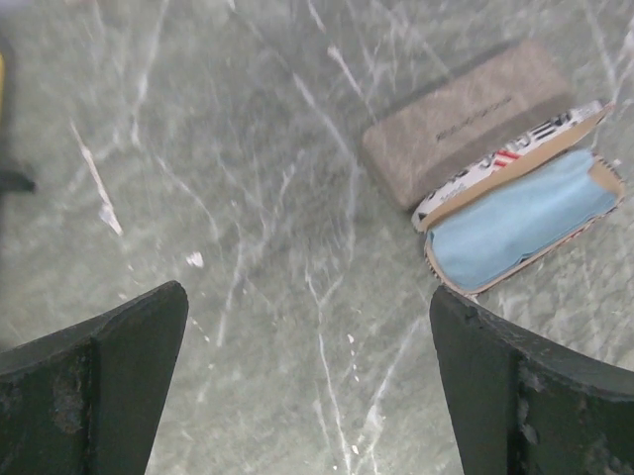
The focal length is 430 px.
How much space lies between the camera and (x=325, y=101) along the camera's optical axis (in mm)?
356

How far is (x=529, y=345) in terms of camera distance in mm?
90

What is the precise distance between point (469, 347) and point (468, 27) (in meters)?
0.342

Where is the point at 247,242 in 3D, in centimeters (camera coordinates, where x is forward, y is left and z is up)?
(34.1, 5.5, -0.4)

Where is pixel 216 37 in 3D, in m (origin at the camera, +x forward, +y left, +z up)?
(0.365, 0.085, 0.171)

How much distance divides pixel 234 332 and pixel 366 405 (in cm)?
11.6

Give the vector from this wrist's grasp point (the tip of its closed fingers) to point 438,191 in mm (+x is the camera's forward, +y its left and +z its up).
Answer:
(125, -82, 48)

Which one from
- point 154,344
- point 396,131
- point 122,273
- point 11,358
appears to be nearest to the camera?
point 11,358

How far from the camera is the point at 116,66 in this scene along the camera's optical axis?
36.2 cm

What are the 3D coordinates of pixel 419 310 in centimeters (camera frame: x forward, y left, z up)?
(33.3, -8.0, -5.7)

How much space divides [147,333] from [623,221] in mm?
373

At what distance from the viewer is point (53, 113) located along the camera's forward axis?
357 millimetres

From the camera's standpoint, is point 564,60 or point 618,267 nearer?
point 618,267

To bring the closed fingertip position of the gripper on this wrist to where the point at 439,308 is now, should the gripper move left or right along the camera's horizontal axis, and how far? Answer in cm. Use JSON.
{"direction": "right", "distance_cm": 4.3}

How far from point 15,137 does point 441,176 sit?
0.345 meters

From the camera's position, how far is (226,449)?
321 millimetres

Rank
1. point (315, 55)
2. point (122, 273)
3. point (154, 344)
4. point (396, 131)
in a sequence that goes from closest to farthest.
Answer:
point (154, 344) < point (396, 131) < point (122, 273) < point (315, 55)

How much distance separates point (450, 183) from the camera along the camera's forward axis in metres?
0.274

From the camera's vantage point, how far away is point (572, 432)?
0.064m

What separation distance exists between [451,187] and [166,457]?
285 mm

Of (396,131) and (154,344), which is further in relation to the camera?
(396,131)

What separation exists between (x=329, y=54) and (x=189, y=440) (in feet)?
1.079

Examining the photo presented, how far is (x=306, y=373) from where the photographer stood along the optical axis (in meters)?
0.328

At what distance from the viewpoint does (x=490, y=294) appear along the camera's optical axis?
1.096 feet

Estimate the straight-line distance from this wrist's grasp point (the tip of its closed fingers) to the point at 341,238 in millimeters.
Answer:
194

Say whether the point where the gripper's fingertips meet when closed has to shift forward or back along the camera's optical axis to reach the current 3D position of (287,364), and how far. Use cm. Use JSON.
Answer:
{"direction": "forward", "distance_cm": 18.0}
